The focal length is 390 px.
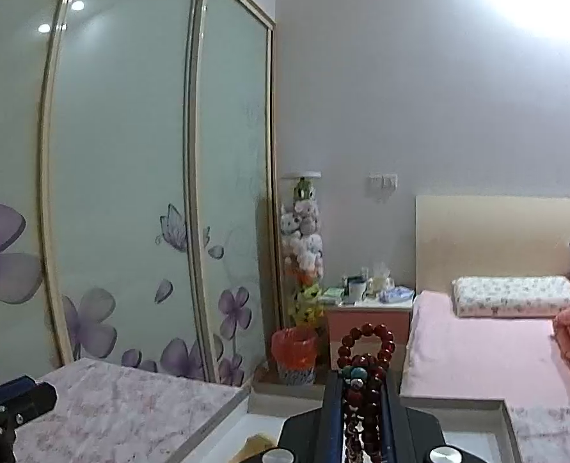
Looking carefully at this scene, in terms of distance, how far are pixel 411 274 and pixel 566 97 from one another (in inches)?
57.91

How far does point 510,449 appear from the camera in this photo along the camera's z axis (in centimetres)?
29.3

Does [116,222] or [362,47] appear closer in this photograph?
[116,222]

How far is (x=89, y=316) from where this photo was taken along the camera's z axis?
45.51 inches

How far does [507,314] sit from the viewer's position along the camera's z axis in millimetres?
1569

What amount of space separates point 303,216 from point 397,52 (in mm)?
1169

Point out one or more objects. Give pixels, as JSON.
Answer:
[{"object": "dark red bead necklace", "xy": [365, 442]}]

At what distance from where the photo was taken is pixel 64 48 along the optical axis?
1012mm

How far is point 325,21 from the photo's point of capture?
2.346 meters

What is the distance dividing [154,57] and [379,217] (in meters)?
1.519

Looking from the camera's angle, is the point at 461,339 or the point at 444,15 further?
the point at 444,15

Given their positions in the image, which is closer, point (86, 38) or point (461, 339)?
point (86, 38)

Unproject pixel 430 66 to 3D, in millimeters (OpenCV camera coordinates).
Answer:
(819, -1018, 2121)

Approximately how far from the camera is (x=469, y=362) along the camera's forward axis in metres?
1.196

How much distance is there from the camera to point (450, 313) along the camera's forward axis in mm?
1732

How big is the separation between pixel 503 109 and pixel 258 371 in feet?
6.889

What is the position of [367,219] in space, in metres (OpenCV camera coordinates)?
(0.485, -0.077, 2.306)

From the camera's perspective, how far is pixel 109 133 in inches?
49.78
